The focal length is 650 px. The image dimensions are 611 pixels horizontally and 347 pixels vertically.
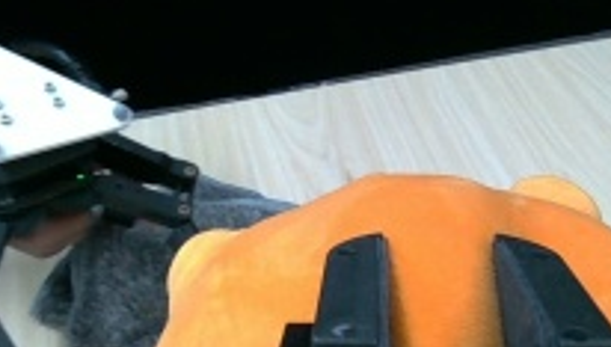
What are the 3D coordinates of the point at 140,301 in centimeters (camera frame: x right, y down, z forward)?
(-9.1, 7.2, 36.6)

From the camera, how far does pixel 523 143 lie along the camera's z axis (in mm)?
498

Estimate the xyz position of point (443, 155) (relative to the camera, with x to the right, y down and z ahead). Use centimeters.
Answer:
(10.7, -1.3, 49.5)

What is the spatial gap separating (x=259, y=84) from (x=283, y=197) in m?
0.84

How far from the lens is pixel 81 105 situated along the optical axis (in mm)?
285

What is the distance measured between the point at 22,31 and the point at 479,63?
0.85 m

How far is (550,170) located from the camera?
47.4cm

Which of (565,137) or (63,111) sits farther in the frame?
(565,137)

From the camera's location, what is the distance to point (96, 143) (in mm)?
330

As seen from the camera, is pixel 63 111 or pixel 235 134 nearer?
pixel 63 111

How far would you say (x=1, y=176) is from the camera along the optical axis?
0.999 ft

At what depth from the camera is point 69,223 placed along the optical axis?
1.150ft

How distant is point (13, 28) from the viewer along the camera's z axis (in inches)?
44.91

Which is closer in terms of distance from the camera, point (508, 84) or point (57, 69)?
point (57, 69)

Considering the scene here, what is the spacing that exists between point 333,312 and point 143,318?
0.31 meters

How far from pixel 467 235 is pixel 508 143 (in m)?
0.42

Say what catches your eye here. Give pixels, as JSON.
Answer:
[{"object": "orange plush toy", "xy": [253, 286]}]

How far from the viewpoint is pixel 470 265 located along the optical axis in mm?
99
